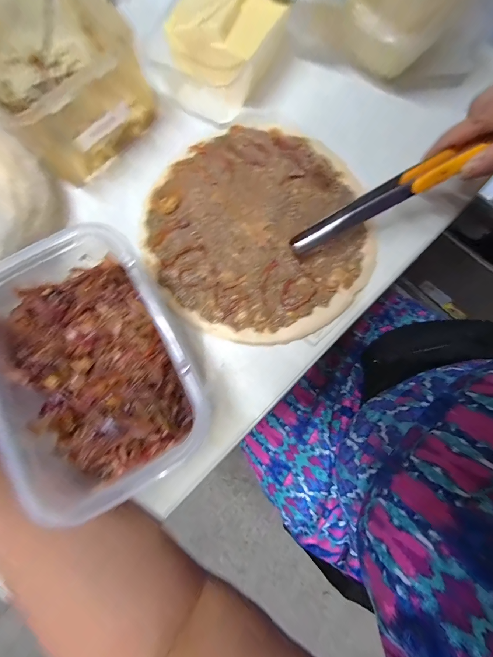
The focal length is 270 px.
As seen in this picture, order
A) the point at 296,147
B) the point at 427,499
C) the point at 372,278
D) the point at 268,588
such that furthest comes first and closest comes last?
the point at 268,588 → the point at 296,147 → the point at 372,278 → the point at 427,499

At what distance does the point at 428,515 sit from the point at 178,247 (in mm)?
304

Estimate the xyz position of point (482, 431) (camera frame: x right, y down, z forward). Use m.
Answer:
(0.181, 0.079, 0.210)

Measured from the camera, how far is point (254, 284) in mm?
270

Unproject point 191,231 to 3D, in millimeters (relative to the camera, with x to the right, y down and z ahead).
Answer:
(-56, -99, 281)

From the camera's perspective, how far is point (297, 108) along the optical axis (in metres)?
0.36

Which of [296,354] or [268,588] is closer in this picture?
[296,354]

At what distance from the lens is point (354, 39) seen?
0.966ft

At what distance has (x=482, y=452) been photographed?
202 millimetres

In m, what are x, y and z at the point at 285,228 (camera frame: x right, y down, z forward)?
(0.040, -0.104, 0.283)

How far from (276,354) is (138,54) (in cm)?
36.0

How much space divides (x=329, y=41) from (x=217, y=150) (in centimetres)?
18.0

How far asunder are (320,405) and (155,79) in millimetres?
459

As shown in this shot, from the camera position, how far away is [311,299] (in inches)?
10.40

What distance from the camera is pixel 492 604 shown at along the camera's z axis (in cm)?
14.9

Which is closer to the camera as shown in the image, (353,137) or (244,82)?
(244,82)

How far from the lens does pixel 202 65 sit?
0.970 feet

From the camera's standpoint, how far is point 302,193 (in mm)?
288

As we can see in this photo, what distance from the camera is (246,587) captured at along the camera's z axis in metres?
0.78

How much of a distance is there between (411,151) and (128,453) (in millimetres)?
460

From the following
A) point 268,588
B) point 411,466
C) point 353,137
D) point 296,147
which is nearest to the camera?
point 411,466

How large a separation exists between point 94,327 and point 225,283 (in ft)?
0.40

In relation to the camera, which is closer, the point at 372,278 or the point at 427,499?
the point at 427,499
